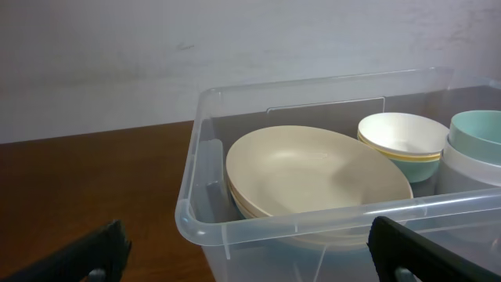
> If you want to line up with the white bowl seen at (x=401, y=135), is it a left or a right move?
The answer is right.
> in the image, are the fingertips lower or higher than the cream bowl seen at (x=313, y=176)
In the image, the fingertips appear lower than the cream bowl seen at (x=313, y=176).
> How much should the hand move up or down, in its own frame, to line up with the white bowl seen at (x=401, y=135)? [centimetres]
The up/down move of the end effector in its own frame that lines it up with the white bowl seen at (x=401, y=135) is 9.6 centimetres down.
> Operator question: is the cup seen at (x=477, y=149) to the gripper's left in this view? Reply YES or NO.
NO
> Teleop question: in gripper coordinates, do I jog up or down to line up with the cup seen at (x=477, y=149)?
For pointing at the cup seen at (x=477, y=149), the required vertical shift in the gripper frame is down.
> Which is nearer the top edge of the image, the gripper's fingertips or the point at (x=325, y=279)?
The gripper's fingertips are nearer the top of the image than the point at (x=325, y=279).
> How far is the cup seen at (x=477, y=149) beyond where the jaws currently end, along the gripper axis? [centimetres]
12.7 centimetres in the pointing direction.
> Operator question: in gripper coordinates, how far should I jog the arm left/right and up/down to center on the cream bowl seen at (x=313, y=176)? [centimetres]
It's 8.5 centimetres to the right and 12.6 centimetres down.
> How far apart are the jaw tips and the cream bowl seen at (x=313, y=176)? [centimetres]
Looks like 27.0 centimetres.
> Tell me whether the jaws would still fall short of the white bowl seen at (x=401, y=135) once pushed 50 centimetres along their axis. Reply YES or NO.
NO
